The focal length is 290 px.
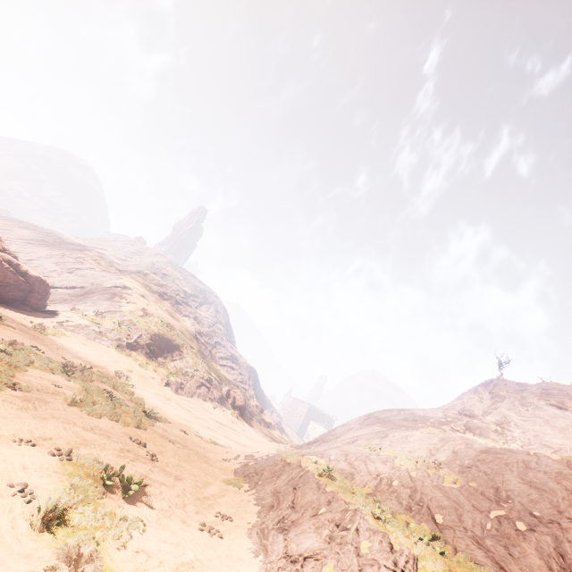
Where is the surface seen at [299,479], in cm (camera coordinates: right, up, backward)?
(59, -827, -1223)

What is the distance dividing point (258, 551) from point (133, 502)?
12.2ft

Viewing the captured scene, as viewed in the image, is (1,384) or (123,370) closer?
(1,384)

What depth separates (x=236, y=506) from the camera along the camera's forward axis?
10.4m

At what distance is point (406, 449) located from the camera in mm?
18047

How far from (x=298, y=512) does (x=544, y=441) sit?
86.7 feet

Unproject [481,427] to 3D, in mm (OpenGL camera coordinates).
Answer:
(18799, -13637, -27531)

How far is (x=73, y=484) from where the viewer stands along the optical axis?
6637mm

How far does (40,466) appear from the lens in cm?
679

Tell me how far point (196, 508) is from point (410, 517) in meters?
7.50

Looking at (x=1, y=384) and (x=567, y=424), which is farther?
(x=567, y=424)

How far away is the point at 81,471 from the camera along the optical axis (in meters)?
7.57

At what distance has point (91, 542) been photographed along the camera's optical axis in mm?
5332

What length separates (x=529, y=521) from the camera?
9766mm

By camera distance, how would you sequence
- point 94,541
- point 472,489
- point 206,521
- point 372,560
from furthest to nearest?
point 472,489
point 206,521
point 372,560
point 94,541

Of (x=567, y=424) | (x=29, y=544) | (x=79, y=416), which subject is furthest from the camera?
(x=567, y=424)

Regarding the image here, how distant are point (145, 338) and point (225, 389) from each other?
605 inches

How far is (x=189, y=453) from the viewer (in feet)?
47.0

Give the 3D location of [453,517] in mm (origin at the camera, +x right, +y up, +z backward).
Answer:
(5901, -8166, -10070)

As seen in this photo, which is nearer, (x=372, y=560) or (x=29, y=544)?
(x=29, y=544)

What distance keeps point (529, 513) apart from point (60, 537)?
14158 millimetres

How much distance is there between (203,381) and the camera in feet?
121

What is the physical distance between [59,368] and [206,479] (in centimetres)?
994
